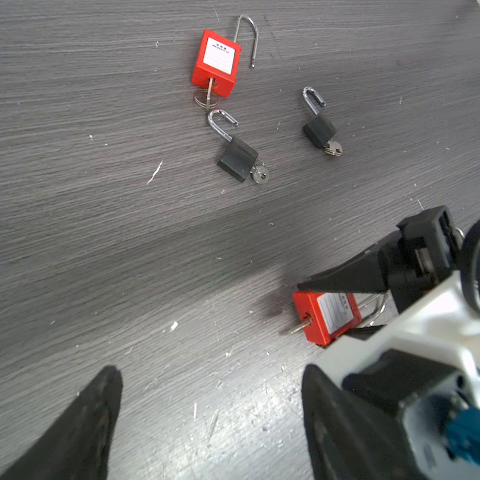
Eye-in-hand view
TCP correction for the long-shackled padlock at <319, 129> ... 12 centimetres right, 5 centimetres up
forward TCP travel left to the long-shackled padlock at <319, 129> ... 23 centimetres
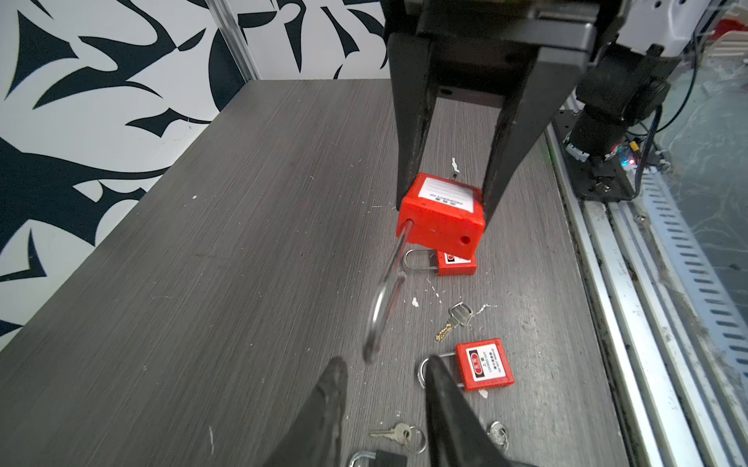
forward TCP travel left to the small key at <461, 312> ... 16 centimetres
